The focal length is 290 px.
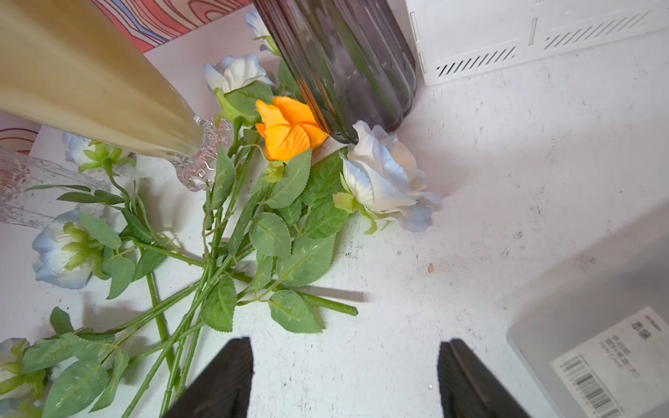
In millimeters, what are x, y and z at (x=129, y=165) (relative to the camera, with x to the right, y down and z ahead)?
(-305, -62, 445)

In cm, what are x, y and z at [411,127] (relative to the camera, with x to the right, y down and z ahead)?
(7.1, -7.1, 25.6)

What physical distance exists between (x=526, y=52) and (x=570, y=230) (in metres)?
0.135

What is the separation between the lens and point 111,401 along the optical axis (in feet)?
0.954

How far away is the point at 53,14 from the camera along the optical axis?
0.632 ft

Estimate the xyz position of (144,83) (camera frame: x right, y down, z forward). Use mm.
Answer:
(-167, -103, 257)

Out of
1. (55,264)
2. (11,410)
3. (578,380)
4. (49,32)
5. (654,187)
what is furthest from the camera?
(55,264)

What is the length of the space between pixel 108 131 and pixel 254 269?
170 millimetres

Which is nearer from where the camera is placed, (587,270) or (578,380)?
(578,380)

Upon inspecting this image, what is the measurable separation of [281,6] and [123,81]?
15.9 cm

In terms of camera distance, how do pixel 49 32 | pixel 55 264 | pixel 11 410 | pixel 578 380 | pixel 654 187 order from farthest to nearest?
pixel 55 264, pixel 11 410, pixel 49 32, pixel 654 187, pixel 578 380

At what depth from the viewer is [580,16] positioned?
0.611 feet

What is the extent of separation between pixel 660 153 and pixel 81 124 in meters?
0.425

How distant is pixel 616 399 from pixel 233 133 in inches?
14.51

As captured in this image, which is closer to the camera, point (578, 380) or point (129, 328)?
point (578, 380)

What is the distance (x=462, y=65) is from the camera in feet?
0.768

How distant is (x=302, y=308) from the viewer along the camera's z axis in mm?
240

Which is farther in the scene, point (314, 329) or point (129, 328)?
point (129, 328)

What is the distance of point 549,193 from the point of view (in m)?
0.194

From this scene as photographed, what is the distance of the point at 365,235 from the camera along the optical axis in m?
0.249

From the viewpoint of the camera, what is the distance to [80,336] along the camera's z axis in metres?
0.310

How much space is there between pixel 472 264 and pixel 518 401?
78 mm

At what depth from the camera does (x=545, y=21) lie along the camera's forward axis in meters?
0.192
